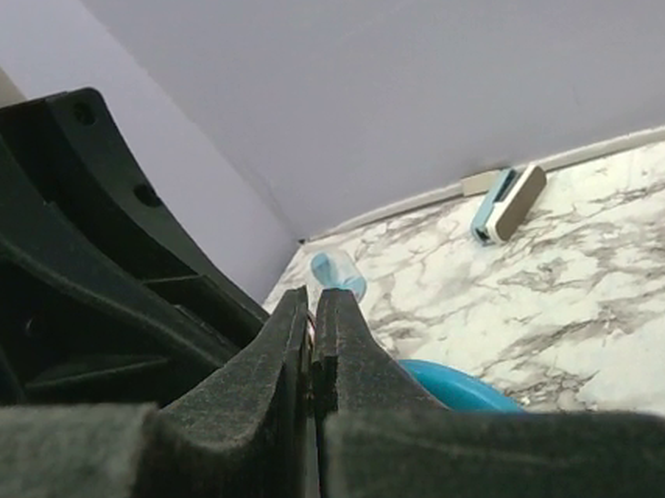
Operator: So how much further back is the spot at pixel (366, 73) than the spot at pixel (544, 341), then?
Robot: Roughly 238 mm.
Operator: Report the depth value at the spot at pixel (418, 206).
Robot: Roughly 828 mm.
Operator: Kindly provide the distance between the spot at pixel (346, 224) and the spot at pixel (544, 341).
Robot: Roughly 469 mm.
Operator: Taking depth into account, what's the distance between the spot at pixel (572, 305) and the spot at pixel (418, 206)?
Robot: Roughly 344 mm.
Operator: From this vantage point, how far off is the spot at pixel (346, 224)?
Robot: Roughly 931 mm.
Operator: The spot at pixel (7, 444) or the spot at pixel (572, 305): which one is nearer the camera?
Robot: The spot at pixel (7, 444).
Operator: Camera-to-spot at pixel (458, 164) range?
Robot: Roughly 779 mm.
